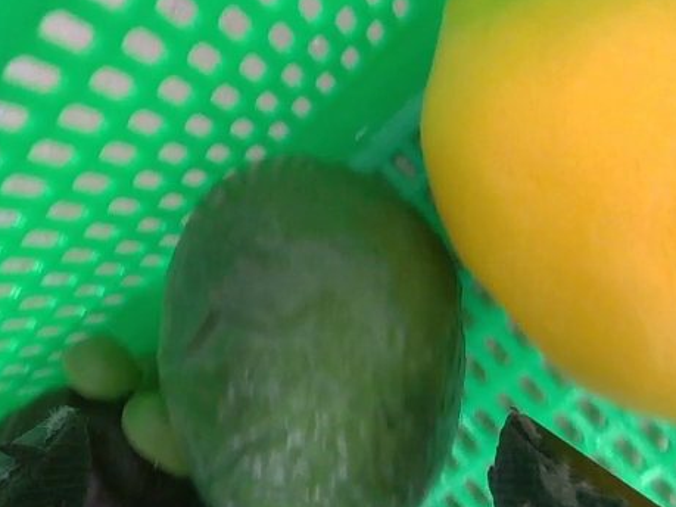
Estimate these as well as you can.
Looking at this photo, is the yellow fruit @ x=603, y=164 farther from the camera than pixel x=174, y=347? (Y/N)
N
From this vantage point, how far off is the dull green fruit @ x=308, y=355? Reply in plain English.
Estimated at 3.5 inches.
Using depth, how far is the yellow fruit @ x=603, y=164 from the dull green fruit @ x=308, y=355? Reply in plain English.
They're about 2.0 inches apart.
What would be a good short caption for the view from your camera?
Fruit in a green plastic basket
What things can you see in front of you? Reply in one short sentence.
I can see a large green fruit, a yellow-orange fruit, some small green round things and a dark item in a green plastic basket.
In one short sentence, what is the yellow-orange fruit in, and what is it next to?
It is in a green basket with holes, next to a dark green fruit.
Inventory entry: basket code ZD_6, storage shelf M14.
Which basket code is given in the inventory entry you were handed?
ZD_6
